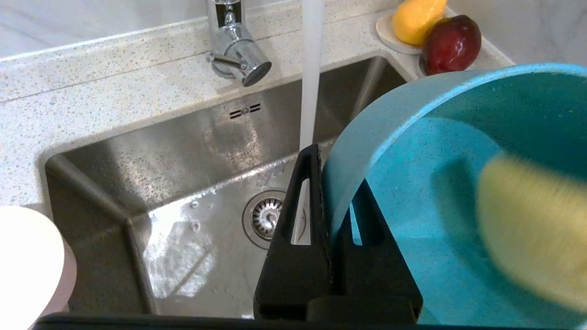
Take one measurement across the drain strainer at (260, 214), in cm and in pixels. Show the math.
Actual size ≈ 10.1 cm
Endpoints: (252, 242), (268, 190)
Apparent size = √((268 - 252)² + (242 - 190)²) = 54 px
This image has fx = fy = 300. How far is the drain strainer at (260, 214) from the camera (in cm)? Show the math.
Depth = focal length · actual size / apparent size = 300 · 10.1 / 54 = 56.1 cm
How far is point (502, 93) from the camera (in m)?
0.121
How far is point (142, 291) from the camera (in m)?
0.463
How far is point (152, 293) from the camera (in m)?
0.471
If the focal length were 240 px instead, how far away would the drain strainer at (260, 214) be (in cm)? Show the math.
Depth = focal length · actual size / apparent size = 240 · 10.1 / 54 = 44.9 cm
